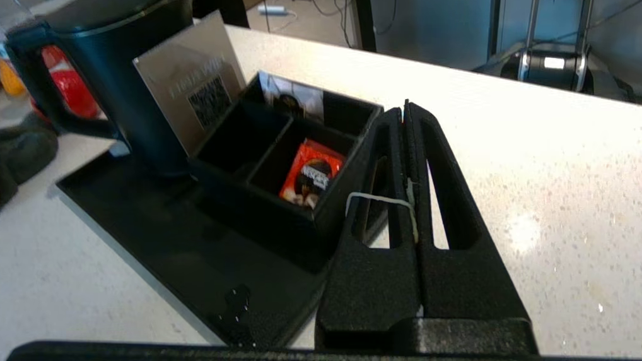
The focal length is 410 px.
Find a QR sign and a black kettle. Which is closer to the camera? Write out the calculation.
QR sign: pixel (210, 100), depth ~ 43.8 cm
Black kettle: pixel (115, 22), depth ~ 36.4 cm
Depths: 36.4 < 43.8
Closer to the camera: black kettle
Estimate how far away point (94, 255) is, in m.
0.41
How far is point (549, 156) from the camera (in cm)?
42.2
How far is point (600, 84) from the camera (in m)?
1.37
